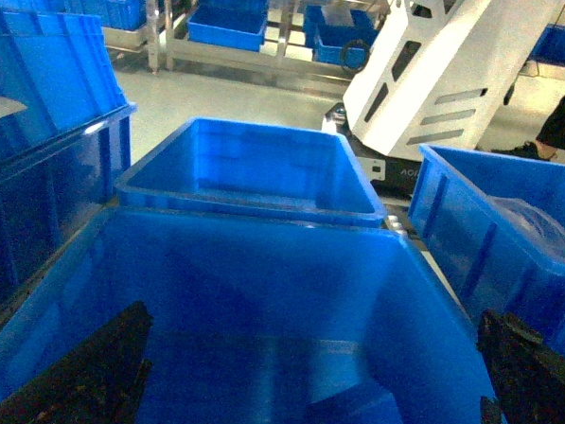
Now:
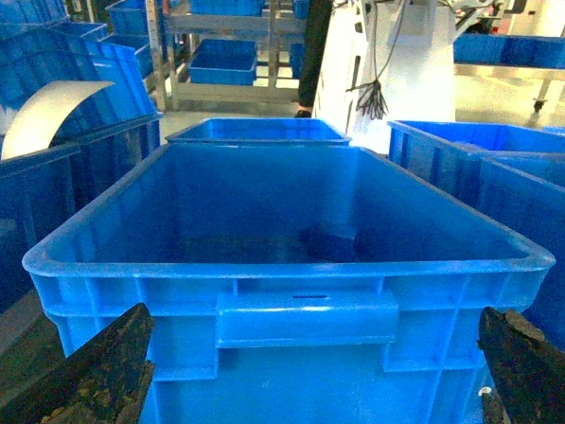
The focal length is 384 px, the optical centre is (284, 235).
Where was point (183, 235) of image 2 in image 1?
hidden
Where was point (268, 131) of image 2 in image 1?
[268, 143]
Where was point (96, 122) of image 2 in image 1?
[14, 146]
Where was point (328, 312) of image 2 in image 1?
out of view
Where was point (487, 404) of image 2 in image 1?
on the gripper
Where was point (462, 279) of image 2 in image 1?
out of view
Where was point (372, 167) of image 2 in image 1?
[416, 292]
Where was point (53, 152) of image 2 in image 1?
out of view
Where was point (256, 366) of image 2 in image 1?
out of view
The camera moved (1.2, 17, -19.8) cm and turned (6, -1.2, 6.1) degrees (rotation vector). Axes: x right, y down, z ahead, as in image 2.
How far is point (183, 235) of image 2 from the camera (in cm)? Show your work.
Same point in image 1: hidden, so can't triangulate
Estimated depth ≈ 62.5 cm
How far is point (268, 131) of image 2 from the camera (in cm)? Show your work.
Same point in image 1: (268, 143)
Lens distortion: small
Corrected for the turn = (268, 143) rotated by (-6, 1.2, -6.1) degrees = (269, 186)
Disparity in y = 186 - 131 = 55 px
Pixels from centre = 186 - 235 = -49 px
Depth = (focal length * move down - pixels from centre * move ahead) / disparity = (384 * 17 - (-49) * (-19.8)) / 55 = (6528 - 970.2) / 55 = 5557.8 / 55 = 101.1 cm
